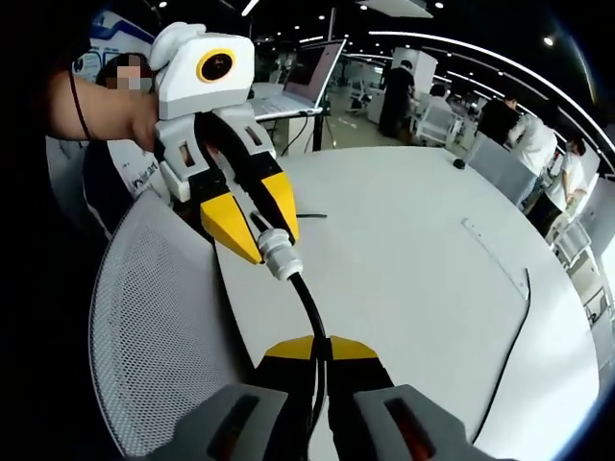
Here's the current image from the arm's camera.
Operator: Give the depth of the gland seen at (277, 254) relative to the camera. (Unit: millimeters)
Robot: Somewhere near 112 millimeters.
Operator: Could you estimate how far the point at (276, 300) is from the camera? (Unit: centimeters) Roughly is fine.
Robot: Somewhere near 28 centimeters.
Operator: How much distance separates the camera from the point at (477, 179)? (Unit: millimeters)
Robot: I'd say 722 millimeters.
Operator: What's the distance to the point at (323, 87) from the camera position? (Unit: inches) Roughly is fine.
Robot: 18 inches.
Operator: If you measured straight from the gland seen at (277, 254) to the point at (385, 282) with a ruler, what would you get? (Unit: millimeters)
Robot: approx 256 millimeters
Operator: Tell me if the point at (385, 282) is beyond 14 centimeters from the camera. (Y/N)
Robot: Y
